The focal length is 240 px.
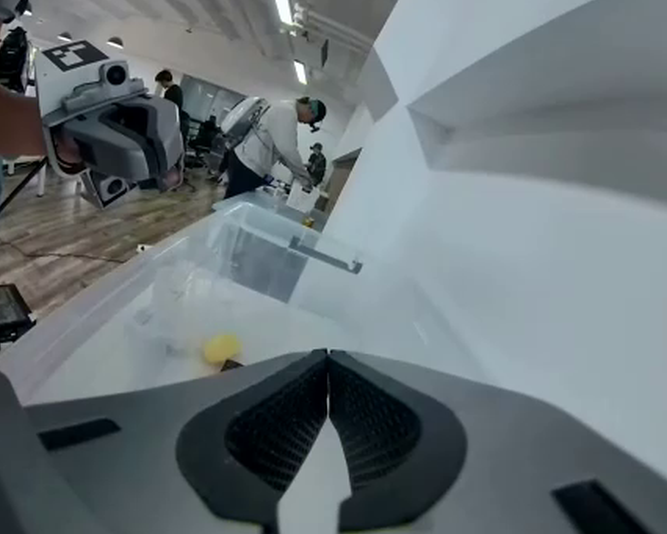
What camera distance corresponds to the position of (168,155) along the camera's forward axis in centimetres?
13.4

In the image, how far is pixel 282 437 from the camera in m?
0.082

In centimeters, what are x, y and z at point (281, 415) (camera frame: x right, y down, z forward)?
(-1.9, 5.5, 8.1)

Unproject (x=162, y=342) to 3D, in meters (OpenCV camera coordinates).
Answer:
(-0.328, 0.152, 0.394)

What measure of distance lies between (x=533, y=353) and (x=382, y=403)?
0.981 ft

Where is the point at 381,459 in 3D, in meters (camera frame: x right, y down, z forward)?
(0.018, 0.073, 0.078)

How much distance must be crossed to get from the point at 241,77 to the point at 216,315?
5679 mm

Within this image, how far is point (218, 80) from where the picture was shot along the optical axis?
3970mm

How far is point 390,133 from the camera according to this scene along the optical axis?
672mm

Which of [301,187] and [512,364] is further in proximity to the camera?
[301,187]

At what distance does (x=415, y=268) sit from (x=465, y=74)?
1.480 feet

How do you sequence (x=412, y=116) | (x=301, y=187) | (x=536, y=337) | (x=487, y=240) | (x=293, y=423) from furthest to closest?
(x=301, y=187) → (x=412, y=116) → (x=487, y=240) → (x=536, y=337) → (x=293, y=423)

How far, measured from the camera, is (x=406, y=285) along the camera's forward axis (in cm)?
57.5

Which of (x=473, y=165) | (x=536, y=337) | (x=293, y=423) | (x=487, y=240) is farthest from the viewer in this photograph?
(x=473, y=165)

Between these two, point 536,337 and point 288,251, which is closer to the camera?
point 536,337

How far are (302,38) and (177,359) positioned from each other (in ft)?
12.704

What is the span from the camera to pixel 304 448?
9.4cm

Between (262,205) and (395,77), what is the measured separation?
1.190 m

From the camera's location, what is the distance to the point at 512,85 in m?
0.288

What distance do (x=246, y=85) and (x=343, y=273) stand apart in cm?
562.4

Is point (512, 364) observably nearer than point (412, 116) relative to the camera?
Yes

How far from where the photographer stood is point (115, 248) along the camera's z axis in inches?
59.76

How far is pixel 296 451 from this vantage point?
0.089m
